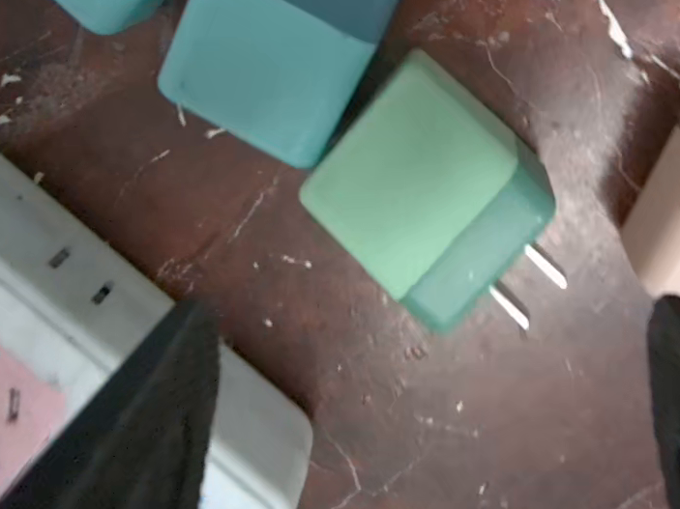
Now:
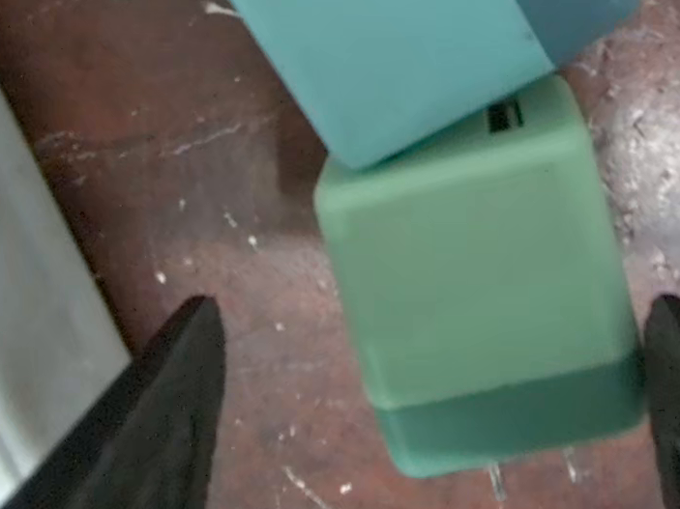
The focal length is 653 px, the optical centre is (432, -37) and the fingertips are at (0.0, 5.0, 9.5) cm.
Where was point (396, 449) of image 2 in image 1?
[430, 318]
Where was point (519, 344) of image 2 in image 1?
[452, 207]
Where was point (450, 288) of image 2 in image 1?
[394, 199]
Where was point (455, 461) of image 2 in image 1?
[465, 300]
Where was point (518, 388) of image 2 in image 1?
[468, 234]
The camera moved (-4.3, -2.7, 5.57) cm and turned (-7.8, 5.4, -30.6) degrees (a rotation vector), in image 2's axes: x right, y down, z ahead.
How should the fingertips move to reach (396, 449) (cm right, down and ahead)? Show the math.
In image 1: (430, 318)
Lens distortion: small
Without the rotation = (430, 318) rotated by (7.8, -5.4, 30.6) degrees = (222, 156)
Parallax in y = 156 - 449 = -293 px
Pixels from centre = 156 - (-37) = 193 px
Depth = (focal length * move down - pixels from centre * move ahead) / parallax = (653 * (-2.7) - 193 * 5.57) / (-293) = (-1763.1 - 1075.01) / (-293) = -2838.11 / (-293) = 9.7 cm
Right of the camera ~ -0.5 cm
Down from the camera ~ 6.8 cm
From the fingertips = (right, down, depth) - fingertips = (-0.5, 6.8, 9.7) - (0.0, 5.0, 9.5) = (-0.5, 1.8, 0.2) cm
Would closing now pinch that exact spot? maybe
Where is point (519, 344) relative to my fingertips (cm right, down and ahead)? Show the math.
In image 1: (452, 207)
Lens distortion: small
Without the rotation = (452, 207) rotated by (7.8, -5.4, 30.6) degrees = (293, 77)
Parallax in y = 77 - 344 = -267 px
Pixels from centre = 77 - (-37) = 114 px
Depth = (focal length * move down - pixels from centre * move ahead) / parallax = (653 * (-2.7) - 114 * 5.57) / (-267) = (-1763.1 - 634.98) / (-267) = -2398.08 / (-267) = 9.0 cm
Right of the camera ~ 1.2 cm
Down from the camera ~ 4.9 cm
From the fingertips = (right, down, depth) - fingertips = (1.2, 4.9, 9.0) - (0.0, 5.0, 9.5) = (1.2, -0.1, -0.5) cm
Would closing now pinch that exact spot? yes
